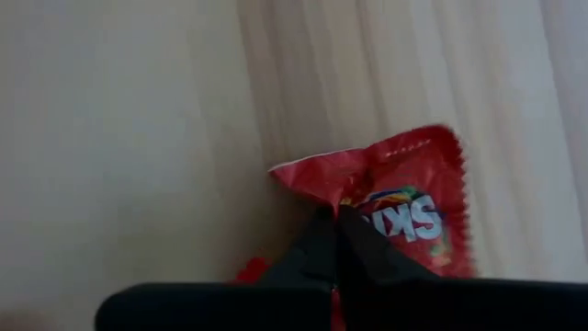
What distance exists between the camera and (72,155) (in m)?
0.10

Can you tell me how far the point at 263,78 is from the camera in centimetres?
11.5

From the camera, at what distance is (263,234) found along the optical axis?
0.376ft

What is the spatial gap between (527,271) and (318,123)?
122 mm

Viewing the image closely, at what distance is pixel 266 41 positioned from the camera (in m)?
0.12

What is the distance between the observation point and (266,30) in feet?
0.38

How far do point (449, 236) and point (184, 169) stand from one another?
10.5 centimetres

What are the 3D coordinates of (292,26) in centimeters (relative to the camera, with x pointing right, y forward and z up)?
(-0.1, 11.7, 5.6)

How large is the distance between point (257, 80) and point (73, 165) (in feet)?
0.23

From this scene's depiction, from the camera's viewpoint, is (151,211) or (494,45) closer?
(151,211)

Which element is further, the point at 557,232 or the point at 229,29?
the point at 557,232

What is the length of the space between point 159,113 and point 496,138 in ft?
0.47

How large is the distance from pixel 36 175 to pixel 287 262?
9.5 cm

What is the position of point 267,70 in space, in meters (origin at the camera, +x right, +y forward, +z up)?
(-0.011, 0.116, 0.038)

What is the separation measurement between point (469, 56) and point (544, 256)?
0.10 meters

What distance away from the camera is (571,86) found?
0.14 metres

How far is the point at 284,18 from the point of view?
0.383 feet

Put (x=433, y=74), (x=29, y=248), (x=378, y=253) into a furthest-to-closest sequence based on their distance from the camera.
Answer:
(x=433, y=74)
(x=29, y=248)
(x=378, y=253)

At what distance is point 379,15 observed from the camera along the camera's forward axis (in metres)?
0.12

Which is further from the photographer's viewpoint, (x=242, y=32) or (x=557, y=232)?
(x=557, y=232)

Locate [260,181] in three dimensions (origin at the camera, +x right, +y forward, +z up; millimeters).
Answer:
(-14, 115, -5)

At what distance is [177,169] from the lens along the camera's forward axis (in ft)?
0.36

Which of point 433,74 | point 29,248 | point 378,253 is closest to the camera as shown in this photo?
point 378,253
